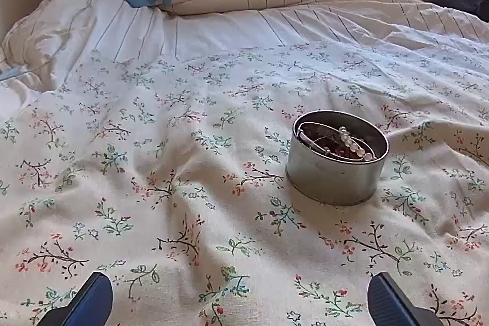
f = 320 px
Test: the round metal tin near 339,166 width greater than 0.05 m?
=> Yes.
